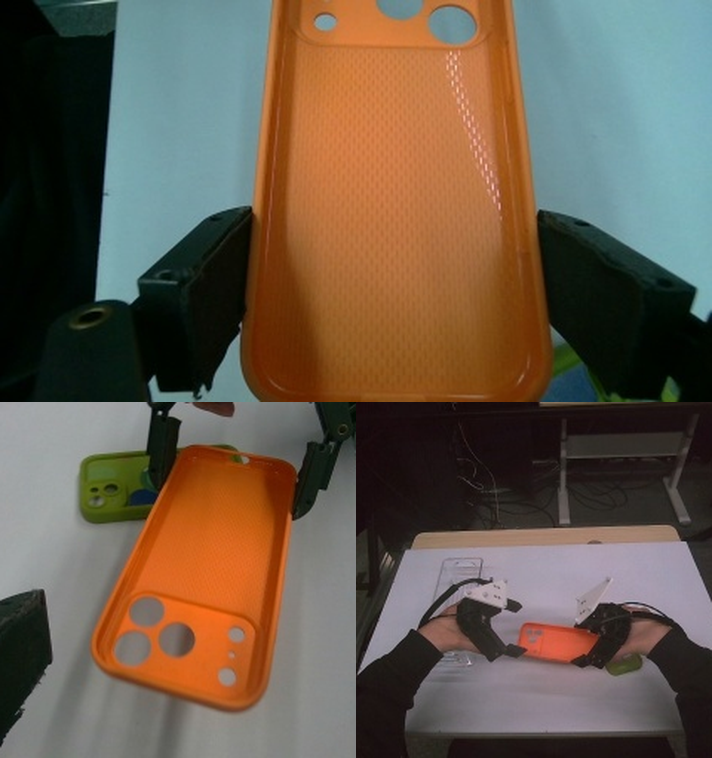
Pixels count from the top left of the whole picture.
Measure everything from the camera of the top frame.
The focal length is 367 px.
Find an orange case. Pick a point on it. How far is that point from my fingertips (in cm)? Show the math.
Where the fingertips would meet: at (384, 222), depth: about 11.2 cm
Orange case: at (395, 208), depth: about 9.4 cm
Ahead = object depth - fingertip depth = 9.4 - 11.2 = -1.8 cm
Right of the fingertips: about 0.1 cm
Down from the fingertips: about -0.5 cm
Straight-line distance = sqrt(ahead^2 + right^2 + down^2) = sqrt((-1.8)^2 + 0.1^2 + (-0.5)^2) = 1.9 cm
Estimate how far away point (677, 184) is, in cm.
18.7
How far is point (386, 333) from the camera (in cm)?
8.6
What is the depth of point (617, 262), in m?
0.06
